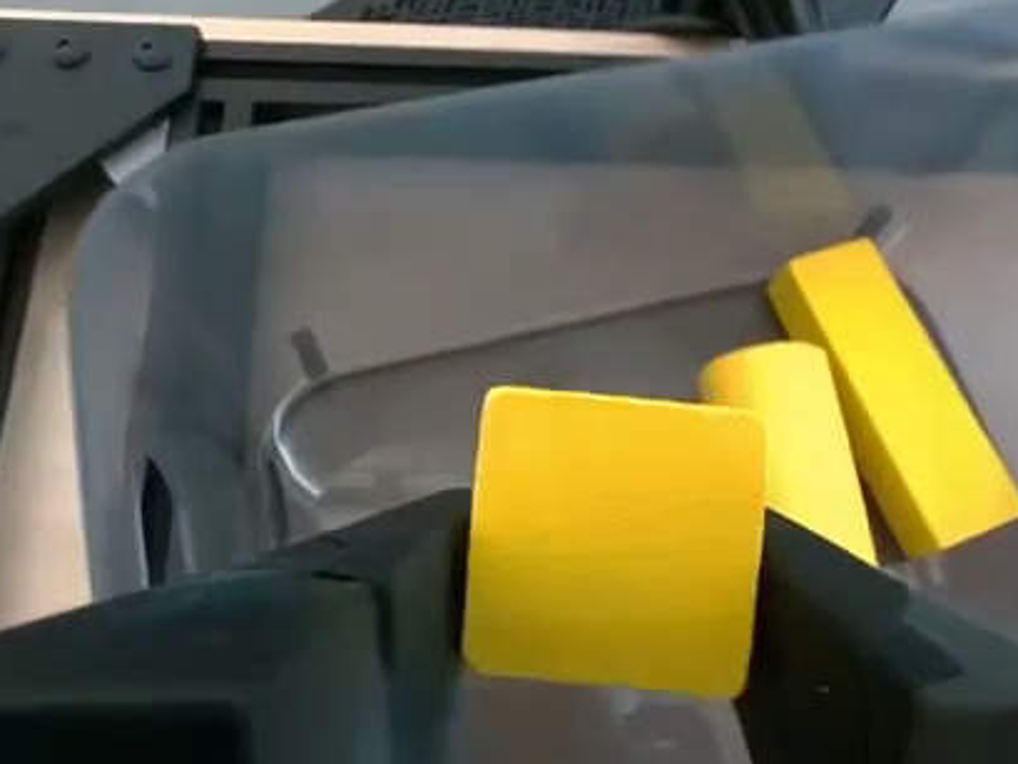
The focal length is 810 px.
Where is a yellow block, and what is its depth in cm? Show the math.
Position in the image: (618, 489)
Opposite edges: (472, 528), (757, 555)
Apparent span = √((757 - 472)² + (555 - 528)²) = 286 px
Physical span ≈ 3.0 cm
Depth = focal length × physical span / apparent span = 810 × 3.0 / 286 = 8.5 cm
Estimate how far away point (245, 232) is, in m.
0.206
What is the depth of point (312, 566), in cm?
6.9
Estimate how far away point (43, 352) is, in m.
0.194
